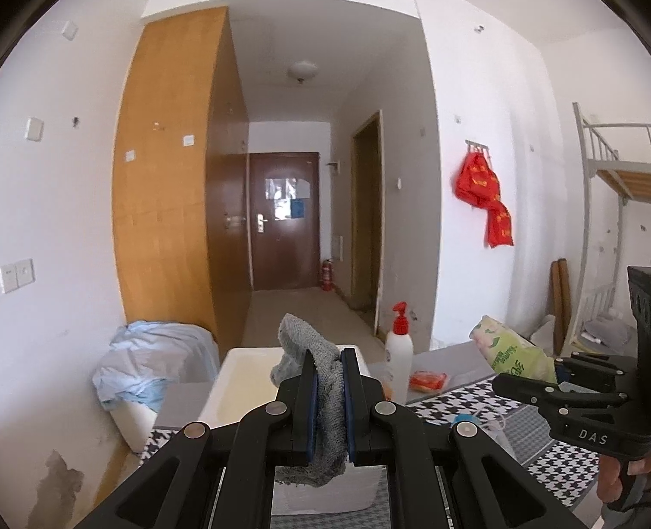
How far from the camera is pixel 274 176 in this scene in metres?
3.640

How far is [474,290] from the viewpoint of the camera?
1531mm

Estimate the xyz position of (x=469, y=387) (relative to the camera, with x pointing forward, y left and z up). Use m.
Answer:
(0.457, -0.305, -0.253)

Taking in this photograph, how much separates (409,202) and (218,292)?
136.9 centimetres

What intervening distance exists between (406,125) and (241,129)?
184.3cm

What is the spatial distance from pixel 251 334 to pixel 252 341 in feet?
0.452

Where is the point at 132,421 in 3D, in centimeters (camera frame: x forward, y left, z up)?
(80.8, 89.0, -68.6)

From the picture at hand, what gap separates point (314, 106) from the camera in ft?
9.949

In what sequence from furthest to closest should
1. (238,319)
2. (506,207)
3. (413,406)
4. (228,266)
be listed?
(238,319) > (228,266) > (506,207) > (413,406)

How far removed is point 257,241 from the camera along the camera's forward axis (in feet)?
12.297

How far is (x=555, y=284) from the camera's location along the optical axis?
1.700 meters

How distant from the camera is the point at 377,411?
6.7cm

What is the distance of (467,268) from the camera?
4.881 ft

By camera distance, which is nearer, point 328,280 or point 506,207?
point 506,207

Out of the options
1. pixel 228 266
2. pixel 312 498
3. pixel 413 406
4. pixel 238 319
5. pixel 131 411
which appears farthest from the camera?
pixel 238 319

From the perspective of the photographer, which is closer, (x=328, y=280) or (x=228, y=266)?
(x=228, y=266)

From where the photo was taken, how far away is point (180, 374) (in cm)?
90.6

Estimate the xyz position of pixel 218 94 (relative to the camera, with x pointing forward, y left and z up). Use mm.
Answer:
(1301, 653, 1062)

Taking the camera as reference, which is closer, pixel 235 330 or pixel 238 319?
pixel 235 330

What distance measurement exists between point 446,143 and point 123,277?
1995 millimetres

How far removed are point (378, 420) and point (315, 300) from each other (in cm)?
336.8

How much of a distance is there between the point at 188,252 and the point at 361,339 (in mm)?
1659

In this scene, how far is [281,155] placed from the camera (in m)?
3.610
